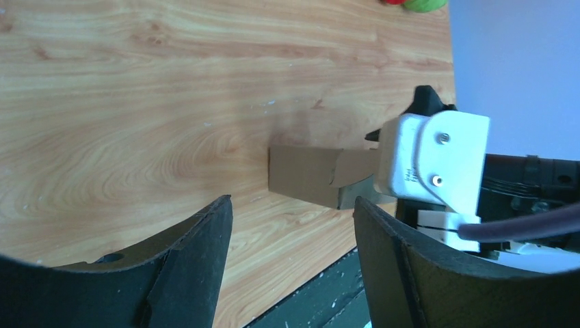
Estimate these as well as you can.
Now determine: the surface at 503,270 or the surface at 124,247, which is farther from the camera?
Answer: surface at 124,247
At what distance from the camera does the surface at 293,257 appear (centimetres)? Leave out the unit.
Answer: 33.4
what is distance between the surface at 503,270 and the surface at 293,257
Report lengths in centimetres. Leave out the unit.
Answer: 28.7
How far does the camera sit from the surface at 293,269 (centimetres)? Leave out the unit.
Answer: 33.5
